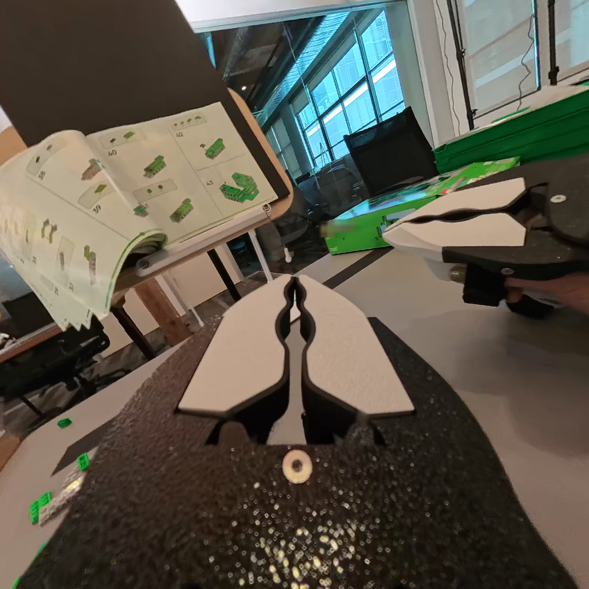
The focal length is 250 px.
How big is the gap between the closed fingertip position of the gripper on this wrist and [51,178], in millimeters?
325

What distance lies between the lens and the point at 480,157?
510mm

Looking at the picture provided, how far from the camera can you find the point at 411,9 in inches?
121.29

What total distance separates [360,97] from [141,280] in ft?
18.717

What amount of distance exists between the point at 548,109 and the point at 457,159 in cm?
15.0

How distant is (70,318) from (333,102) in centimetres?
611.5

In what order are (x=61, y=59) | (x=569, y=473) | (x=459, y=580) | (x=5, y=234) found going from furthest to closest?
(x=61, y=59) → (x=5, y=234) → (x=569, y=473) → (x=459, y=580)

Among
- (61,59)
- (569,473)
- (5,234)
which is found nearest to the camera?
(569,473)

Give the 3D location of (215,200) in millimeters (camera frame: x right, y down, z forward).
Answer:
(-117, -139, 367)

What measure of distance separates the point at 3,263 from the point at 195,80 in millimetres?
3944

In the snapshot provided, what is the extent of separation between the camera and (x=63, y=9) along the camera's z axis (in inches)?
13.08

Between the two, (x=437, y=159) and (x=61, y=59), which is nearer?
(x=61, y=59)

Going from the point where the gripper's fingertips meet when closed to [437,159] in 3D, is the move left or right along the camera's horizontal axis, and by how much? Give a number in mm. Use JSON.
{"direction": "right", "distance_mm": 333}

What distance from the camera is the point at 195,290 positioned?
3679 mm

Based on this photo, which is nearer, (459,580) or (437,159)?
(459,580)

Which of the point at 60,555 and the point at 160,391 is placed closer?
the point at 60,555

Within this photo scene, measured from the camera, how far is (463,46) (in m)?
3.146

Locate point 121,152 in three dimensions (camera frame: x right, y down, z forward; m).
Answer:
(-0.233, -0.191, 0.333)

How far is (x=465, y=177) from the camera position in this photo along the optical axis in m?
0.433

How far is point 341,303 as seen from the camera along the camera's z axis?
10.4 centimetres

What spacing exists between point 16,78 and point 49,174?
0.152 meters

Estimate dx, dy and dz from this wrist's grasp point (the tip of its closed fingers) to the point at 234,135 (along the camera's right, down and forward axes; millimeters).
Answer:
(-96, -246, 251)

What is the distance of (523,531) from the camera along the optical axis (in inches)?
1.76

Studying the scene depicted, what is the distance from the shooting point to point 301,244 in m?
3.484

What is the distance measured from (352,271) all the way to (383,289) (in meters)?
0.122

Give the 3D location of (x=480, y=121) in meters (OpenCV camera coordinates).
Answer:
(2.500, -2.331, 3.320)

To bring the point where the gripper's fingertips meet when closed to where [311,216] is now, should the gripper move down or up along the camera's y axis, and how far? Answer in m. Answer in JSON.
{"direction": "up", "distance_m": 1.072}
